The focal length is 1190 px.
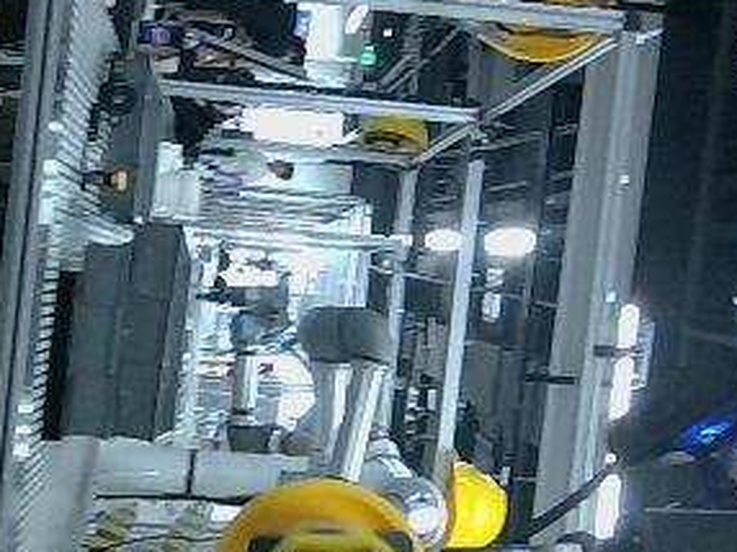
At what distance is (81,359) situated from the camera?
209.0cm

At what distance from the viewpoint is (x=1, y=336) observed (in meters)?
1.913

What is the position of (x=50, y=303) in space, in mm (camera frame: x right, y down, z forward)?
(-549, 46, 2023)

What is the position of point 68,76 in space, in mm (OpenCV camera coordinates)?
(-504, -336, 1977)

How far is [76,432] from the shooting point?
207.5cm

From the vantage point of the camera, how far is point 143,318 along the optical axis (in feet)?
6.954

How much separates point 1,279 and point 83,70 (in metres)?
0.468

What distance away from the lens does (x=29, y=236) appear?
6.277ft

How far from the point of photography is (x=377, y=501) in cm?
19.1

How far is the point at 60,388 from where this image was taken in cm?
208.5

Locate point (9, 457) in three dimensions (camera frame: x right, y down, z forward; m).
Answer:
(-0.586, 0.297, 1.900)

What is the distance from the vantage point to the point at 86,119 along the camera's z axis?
7.281 ft

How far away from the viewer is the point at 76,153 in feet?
7.071
